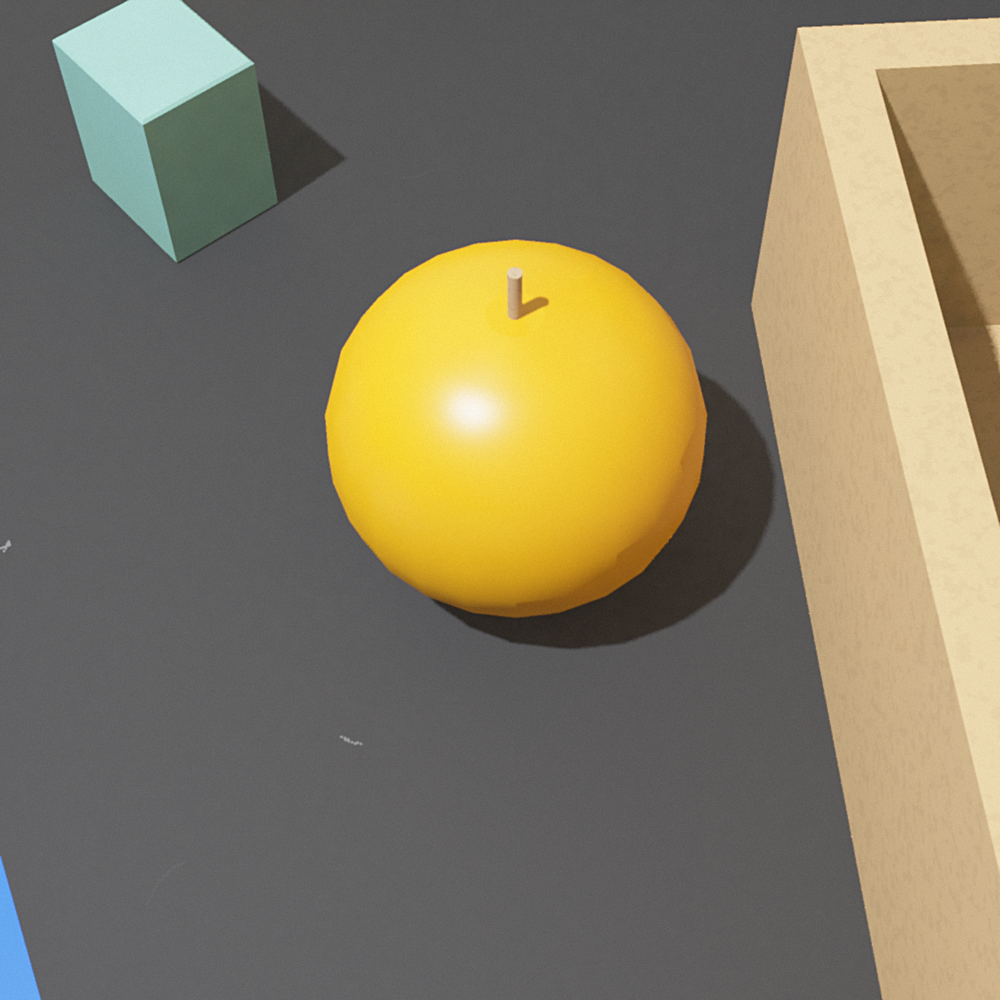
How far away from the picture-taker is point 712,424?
1.135 ft

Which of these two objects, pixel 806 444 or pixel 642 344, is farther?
pixel 806 444

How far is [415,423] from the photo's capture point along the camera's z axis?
0.909 ft

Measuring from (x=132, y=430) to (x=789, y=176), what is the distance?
14.2 cm

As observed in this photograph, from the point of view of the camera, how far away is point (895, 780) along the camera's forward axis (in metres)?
0.262

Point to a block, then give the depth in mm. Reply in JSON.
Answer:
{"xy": [169, 121], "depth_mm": 343}

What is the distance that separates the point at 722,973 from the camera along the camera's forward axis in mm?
281

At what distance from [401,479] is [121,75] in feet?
0.406

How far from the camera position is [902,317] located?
0.264 meters

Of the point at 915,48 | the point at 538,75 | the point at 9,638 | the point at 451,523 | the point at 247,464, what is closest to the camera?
the point at 451,523

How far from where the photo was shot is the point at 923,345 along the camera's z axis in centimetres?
26.0

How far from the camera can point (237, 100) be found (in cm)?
35.3

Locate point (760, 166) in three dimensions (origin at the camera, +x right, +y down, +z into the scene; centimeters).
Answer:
(6.0, -7.7, 38.8)

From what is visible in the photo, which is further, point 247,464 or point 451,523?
point 247,464

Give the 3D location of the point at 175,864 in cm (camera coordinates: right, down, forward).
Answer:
(-5.6, 6.3, 29.3)

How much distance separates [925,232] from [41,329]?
18.6 centimetres

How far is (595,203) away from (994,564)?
170 millimetres

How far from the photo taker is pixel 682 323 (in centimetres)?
36.2
